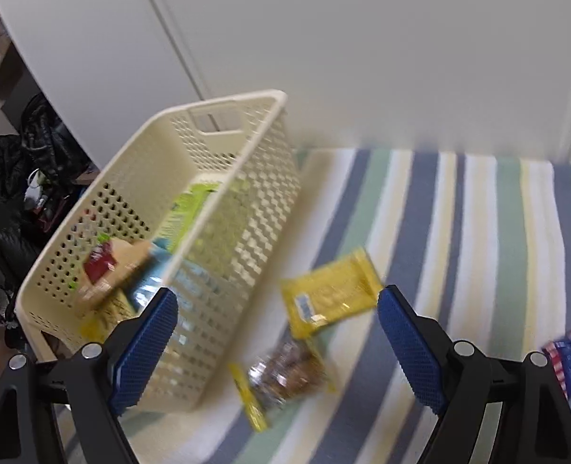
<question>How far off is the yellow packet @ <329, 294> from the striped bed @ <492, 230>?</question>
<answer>156 mm</answer>
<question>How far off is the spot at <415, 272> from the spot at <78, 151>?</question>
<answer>969 mm</answer>
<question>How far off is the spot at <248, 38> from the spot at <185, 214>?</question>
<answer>189 mm</answer>
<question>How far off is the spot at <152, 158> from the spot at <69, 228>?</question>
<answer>132 mm</answer>
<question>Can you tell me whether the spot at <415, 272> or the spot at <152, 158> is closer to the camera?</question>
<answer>The spot at <415, 272></answer>
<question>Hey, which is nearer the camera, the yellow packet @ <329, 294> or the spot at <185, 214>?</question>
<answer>The yellow packet @ <329, 294></answer>
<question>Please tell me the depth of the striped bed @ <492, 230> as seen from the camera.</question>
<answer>210 mm</answer>
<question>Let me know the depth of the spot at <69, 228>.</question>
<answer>238 mm</answer>
